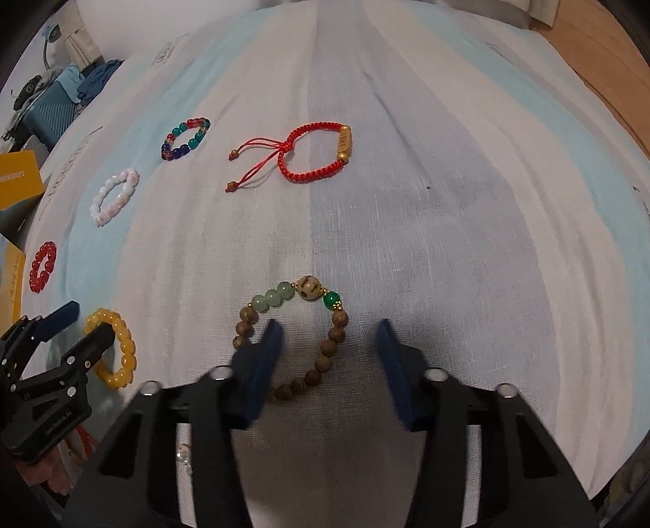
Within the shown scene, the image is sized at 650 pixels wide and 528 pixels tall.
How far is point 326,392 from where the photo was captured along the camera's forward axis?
10.5 cm

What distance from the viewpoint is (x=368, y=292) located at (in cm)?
12.3

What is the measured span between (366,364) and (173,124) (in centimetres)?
32.0

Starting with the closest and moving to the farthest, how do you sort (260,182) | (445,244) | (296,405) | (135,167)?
(296,405), (445,244), (260,182), (135,167)

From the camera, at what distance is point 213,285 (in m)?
0.13

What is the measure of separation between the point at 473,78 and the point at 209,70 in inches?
17.09

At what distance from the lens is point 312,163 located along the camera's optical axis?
16.0 cm

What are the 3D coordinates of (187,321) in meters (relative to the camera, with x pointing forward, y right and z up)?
(0.121, -0.082, -0.032)

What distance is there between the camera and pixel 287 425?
9.9 cm

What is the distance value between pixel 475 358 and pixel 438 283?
0.146 ft

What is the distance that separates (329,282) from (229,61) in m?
0.46

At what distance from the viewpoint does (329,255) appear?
0.13 meters

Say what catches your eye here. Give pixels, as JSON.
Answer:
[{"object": "red cord bracelet", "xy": [315, 152]}, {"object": "wooden bead bracelet", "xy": [297, 337]}]

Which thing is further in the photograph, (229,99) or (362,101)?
(229,99)

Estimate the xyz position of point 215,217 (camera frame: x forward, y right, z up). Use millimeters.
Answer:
(148, -76, 31)

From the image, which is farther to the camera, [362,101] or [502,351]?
[362,101]

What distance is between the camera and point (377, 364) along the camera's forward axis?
0.11 meters

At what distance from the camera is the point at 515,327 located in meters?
0.11
